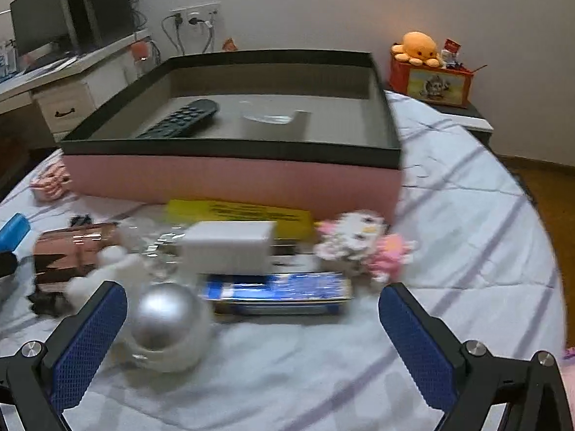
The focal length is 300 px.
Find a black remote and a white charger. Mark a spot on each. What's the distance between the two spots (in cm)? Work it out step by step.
Black remote: at (192, 117), depth ~ 29.7 cm
White charger: at (219, 247), depth ~ 15.3 cm
Offset across the image ~ 11.7 cm
Depth offset = 29.7 - 15.3 = 14.4 cm
Distance = sqrt(offset across the image**2 + depth offset**2) = sqrt(11.7**2 + 14.4**2) = 18.6 cm
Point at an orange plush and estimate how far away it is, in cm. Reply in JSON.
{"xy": [418, 48], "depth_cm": 87.3}
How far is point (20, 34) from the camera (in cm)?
109.2
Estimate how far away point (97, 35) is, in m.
0.94
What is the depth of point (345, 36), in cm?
108.2
